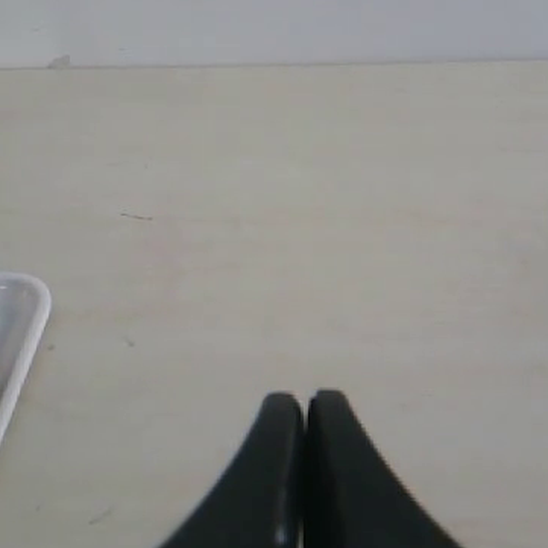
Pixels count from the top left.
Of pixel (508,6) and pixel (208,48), pixel (508,6) is higher.
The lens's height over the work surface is 0.266 meters.
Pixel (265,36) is 0.028 meters above the work surface.
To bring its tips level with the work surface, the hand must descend 0.169 meters.
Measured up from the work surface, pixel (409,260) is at 0.000 meters.
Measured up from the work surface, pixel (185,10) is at 0.053 meters.
